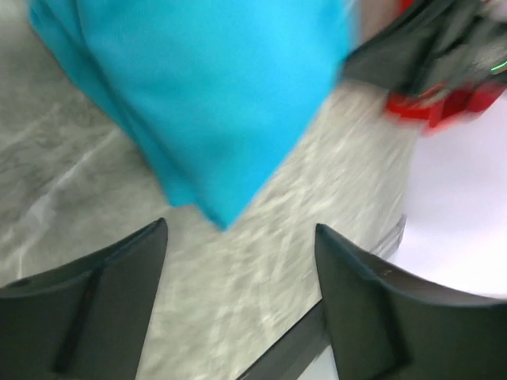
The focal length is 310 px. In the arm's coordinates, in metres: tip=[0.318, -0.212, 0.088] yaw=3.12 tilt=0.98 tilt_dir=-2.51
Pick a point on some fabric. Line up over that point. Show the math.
Fabric: pixel (215, 85)
Going straight down, the gripper lands at: (142, 187)
Gap right in the picture: about 0.033 m
Gap up in the picture: about 0.064 m
Picture right, in the arm's axes = (cos(yaw), sin(yaw)) = (cos(3.12), sin(3.12)) = (-1.000, 0.022)
Picture up, in the arm's axes = (-sin(yaw), cos(yaw)) = (-0.022, -1.000)
Move = gap right * picture right + gap up * picture up = 0.033 * (-1.000, 0.022) + 0.064 * (-0.022, -1.000) = (-0.034, -0.063) m
Target = tip + move = (0.318, -0.212) + (-0.034, -0.063) = (0.284, -0.275) m
Length of the move = sqrt((-0.034)^2 + (-0.063)^2) = 0.072 m
Lined up to begin with (within 0.02 m)? 0.072 >= 0.02, so no
